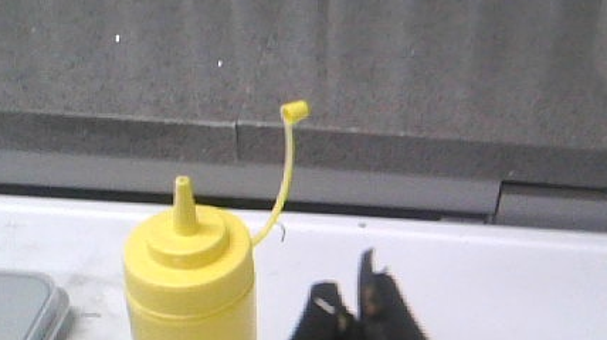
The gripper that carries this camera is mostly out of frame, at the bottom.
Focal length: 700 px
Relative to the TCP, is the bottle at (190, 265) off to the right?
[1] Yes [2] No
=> [2] No
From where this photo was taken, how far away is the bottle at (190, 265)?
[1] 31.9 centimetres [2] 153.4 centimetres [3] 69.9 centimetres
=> [1] 31.9 centimetres
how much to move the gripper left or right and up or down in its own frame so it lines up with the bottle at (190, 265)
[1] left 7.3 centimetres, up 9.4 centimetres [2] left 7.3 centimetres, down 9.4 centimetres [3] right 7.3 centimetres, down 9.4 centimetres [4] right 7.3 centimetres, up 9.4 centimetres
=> [2] left 7.3 centimetres, down 9.4 centimetres
